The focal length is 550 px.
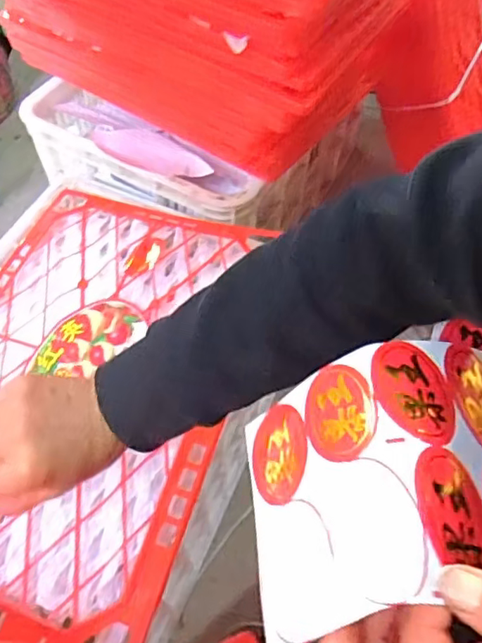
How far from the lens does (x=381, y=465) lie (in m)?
0.254

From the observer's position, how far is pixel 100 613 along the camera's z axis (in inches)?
17.55

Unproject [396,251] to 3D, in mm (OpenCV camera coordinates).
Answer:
(78, -37, 283)

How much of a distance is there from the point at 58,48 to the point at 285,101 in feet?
1.110

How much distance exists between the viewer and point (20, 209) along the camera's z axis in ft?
3.326

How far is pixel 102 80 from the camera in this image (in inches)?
24.84

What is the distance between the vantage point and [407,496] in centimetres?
24.3

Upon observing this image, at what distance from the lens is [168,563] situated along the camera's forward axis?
0.458 meters

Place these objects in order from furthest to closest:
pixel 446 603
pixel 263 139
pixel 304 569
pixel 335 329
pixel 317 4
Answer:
1. pixel 263 139
2. pixel 317 4
3. pixel 335 329
4. pixel 304 569
5. pixel 446 603

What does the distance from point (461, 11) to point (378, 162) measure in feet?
1.033

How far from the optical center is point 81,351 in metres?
0.534

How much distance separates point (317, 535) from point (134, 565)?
257 millimetres

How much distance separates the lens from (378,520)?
0.240 m

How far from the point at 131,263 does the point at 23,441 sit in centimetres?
28.1

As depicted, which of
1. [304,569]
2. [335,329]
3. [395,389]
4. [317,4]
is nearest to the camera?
[304,569]

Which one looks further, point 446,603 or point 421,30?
point 421,30

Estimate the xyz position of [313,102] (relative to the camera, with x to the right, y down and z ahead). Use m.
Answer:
(0.067, -0.204, 0.492)

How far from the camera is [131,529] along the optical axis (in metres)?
0.469

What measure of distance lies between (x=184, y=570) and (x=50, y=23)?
673mm

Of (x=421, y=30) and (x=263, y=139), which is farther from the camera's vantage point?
(x=421, y=30)

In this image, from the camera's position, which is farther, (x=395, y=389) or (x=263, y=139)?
(x=263, y=139)

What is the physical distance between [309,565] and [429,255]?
0.493 feet

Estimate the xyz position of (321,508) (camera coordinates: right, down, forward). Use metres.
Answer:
(0.034, 0.079, 0.259)
